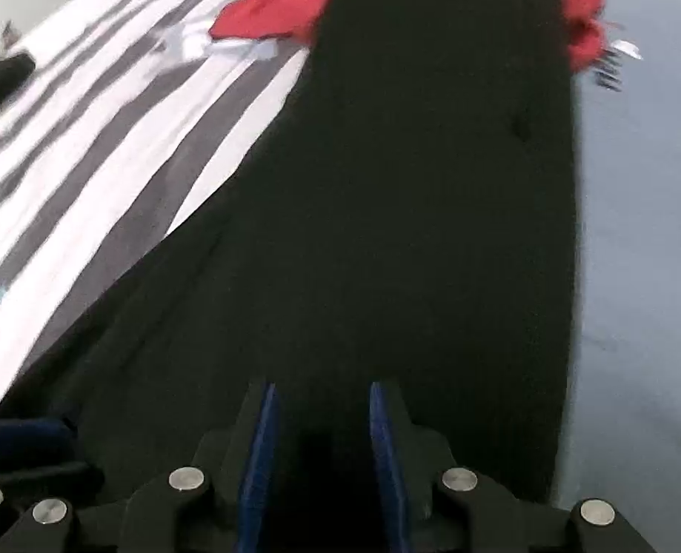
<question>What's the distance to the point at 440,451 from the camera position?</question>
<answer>The distance between the lens and the point at 440,451 is 9 cm.</answer>
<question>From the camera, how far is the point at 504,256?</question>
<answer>The point at 504,256 is at a depth of 17 cm.</answer>
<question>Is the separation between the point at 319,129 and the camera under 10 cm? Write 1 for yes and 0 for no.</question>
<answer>0</answer>
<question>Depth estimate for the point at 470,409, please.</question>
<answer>In this image, the depth of the point at 470,409 is roughly 15 cm.</answer>
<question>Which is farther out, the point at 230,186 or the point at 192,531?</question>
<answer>Of the point at 230,186 and the point at 192,531, the more distant from the viewpoint is the point at 230,186.</answer>
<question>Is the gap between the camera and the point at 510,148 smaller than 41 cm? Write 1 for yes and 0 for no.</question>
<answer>1</answer>
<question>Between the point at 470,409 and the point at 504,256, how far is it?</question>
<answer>The vector from the point at 504,256 to the point at 470,409 has a length of 6 cm.</answer>
